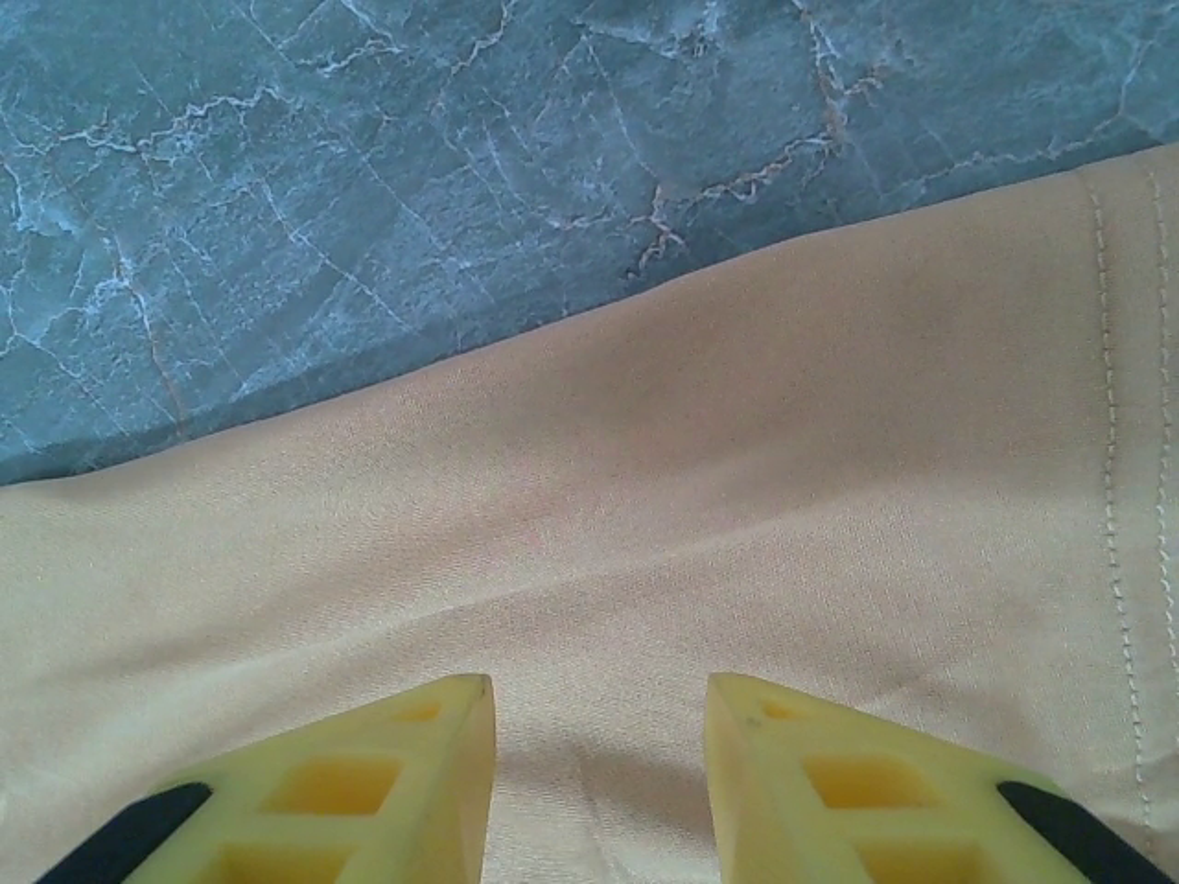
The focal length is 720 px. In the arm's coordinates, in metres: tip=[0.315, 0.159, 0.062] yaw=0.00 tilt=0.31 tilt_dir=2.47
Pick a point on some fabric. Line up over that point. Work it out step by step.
Fabric: at (857, 465)
Spot straight below the gripper: (659, 559)
Offset right in the image ≈ 0.034 m
Offset up in the image ≈ 0.021 m
Image right, in the arm's axes = (cos(yaw), sin(yaw)) = (cos(0.00), sin(0.00)) = (1.000, 0.000)
Image up, in the arm's axes = (-sin(yaw), cos(yaw)) = (0.000, 1.000)
Move = offset right × image right + offset up × image up = 0.034 × (1.000, 0.000) + 0.021 × (0.000, 1.000) = (0.034, 0.021) m
New position = tip + move = (0.315, 0.159) + (0.034, 0.021) = (0.349, 0.180) m
Length of the move = √(0.034² + 0.021²) = 0.040 m
Lined up before the move (within 0.02 m)? 0.040 ≥ 0.02, so no
